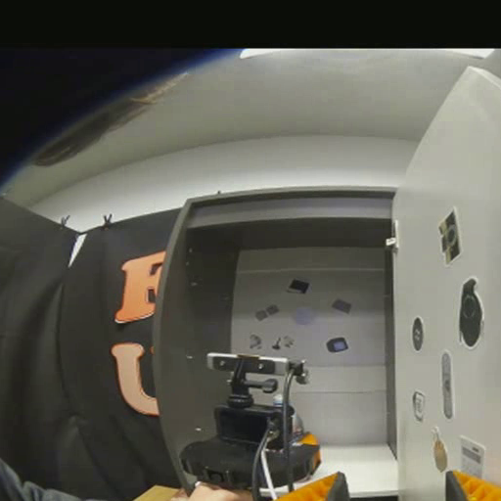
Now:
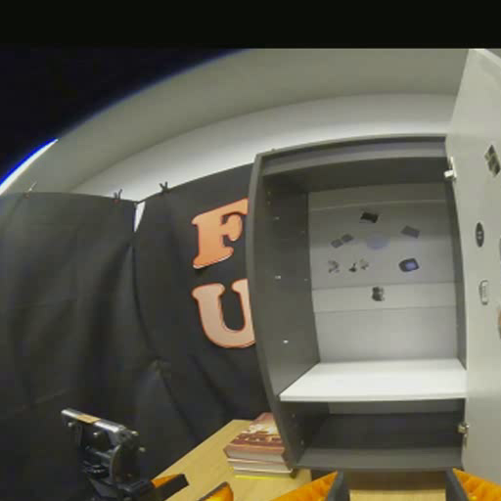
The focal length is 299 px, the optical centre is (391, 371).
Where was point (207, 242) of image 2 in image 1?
[133, 294]
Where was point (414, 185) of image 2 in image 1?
[352, 249]
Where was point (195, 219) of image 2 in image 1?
[125, 265]
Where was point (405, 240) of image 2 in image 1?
[335, 315]
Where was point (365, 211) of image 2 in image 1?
[295, 279]
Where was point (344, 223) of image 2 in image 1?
[272, 291]
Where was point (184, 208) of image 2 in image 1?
[119, 250]
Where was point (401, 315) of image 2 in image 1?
[327, 400]
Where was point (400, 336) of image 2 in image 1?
[324, 423]
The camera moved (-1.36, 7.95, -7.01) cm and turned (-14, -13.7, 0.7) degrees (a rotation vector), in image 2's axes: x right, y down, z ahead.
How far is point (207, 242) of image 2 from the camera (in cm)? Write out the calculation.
Same point in image 1: (133, 294)
Lens distortion: too large to triangulate
Estimated depth ≈ 84.0 cm
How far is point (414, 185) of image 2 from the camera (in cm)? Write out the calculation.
Same point in image 1: (352, 249)
Lens distortion: too large to triangulate
Estimated depth ≈ 65.5 cm
